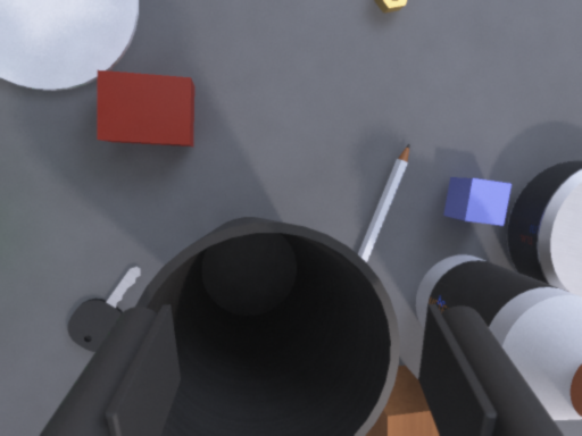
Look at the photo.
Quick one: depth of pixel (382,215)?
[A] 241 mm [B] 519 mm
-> A
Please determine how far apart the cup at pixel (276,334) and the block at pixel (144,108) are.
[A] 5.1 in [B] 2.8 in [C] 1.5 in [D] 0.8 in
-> A
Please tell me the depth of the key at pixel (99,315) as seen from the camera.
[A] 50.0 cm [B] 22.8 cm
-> B
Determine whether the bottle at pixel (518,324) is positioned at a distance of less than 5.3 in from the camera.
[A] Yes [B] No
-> B
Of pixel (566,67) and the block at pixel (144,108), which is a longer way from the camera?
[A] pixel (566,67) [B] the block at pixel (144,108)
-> A
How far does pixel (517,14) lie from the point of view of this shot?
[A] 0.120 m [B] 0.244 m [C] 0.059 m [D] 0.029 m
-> B
